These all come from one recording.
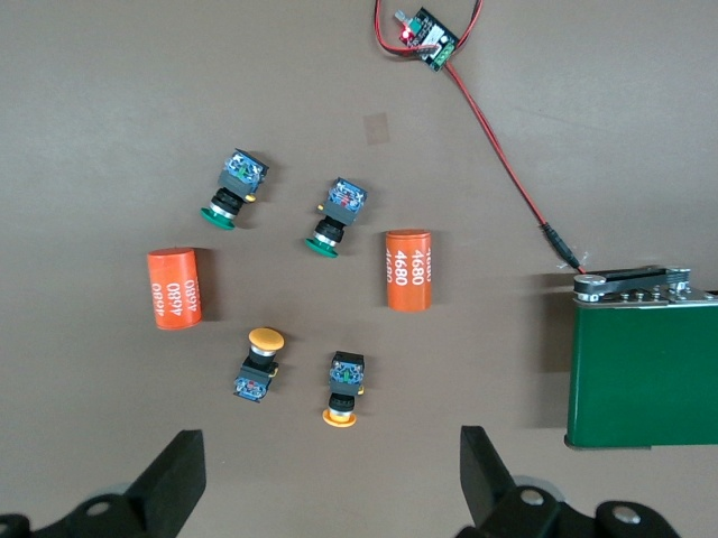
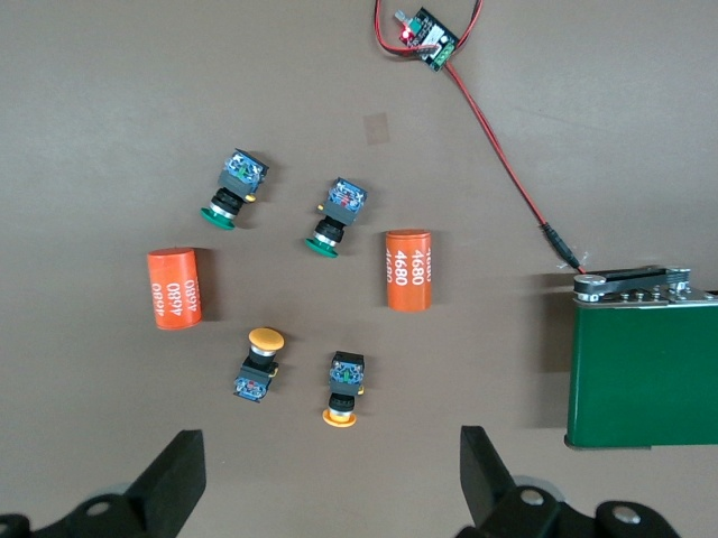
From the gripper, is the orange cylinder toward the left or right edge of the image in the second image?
Left.

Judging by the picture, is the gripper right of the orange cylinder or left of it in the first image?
Right.

